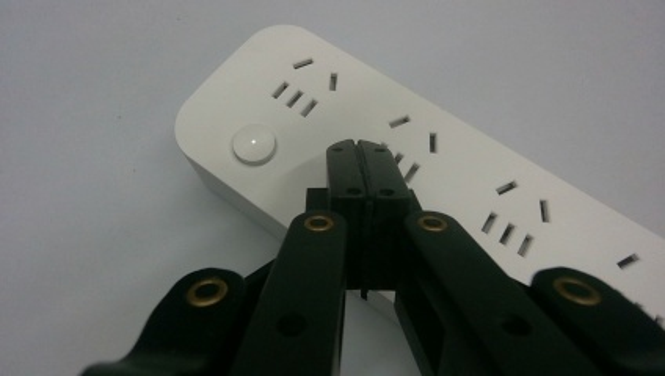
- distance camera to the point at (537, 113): 16.0 centimeters
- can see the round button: true
